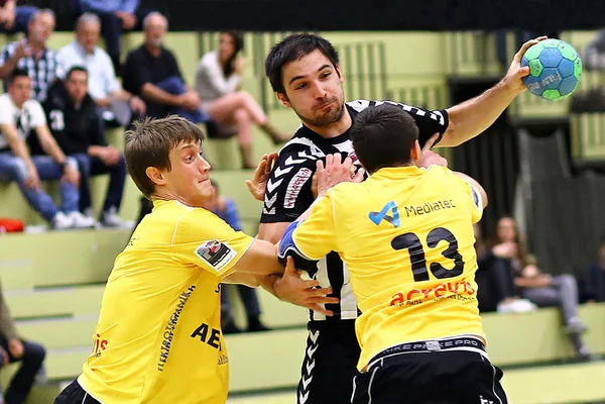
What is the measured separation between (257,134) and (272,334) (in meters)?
6.13

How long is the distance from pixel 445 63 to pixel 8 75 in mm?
13089

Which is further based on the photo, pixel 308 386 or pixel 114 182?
pixel 114 182

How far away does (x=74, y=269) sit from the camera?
60.1 ft

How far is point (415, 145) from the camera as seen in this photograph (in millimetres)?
6957

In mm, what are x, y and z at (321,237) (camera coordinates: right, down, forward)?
(63, 121, 6816)

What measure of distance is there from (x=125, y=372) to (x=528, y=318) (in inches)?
537

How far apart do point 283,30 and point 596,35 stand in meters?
12.5

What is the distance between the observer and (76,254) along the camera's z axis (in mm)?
18328

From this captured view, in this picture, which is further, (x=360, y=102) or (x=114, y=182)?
(x=114, y=182)

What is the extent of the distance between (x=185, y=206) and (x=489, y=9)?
7338 millimetres

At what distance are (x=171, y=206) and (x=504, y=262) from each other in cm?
1359

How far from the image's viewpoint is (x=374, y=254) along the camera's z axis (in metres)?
6.67

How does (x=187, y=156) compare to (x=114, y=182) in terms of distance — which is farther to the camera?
(x=114, y=182)

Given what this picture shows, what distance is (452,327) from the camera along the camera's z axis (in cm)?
659

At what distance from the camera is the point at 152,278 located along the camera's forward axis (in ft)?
23.8

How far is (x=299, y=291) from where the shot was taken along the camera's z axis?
744 centimetres

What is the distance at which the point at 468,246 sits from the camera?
22.4 feet

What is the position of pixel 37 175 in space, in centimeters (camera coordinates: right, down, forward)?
(-238, -24, 1816)

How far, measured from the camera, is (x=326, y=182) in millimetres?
7441

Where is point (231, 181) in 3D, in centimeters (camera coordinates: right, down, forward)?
(-74, -21, 2100)

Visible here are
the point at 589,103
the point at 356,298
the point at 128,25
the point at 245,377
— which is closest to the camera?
the point at 356,298

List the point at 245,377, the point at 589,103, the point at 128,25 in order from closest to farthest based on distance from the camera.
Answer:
the point at 245,377 < the point at 128,25 < the point at 589,103
